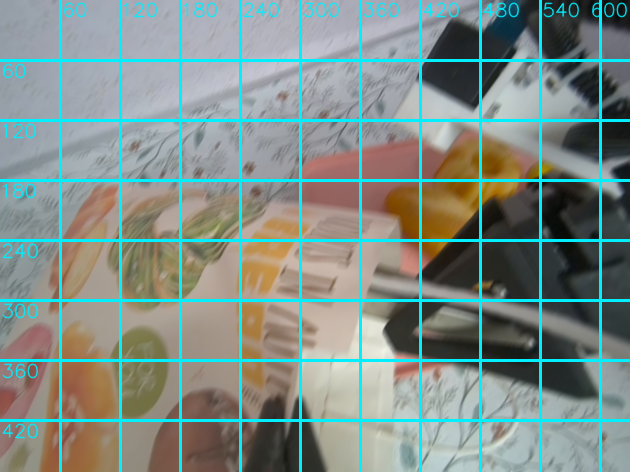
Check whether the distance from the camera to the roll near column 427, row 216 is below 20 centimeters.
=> no
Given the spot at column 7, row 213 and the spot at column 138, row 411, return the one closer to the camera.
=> the spot at column 138, row 411
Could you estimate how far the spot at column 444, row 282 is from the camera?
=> 14.6 centimeters
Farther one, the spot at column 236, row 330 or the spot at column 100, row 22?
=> the spot at column 100, row 22
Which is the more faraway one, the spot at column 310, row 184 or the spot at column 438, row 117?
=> the spot at column 310, row 184
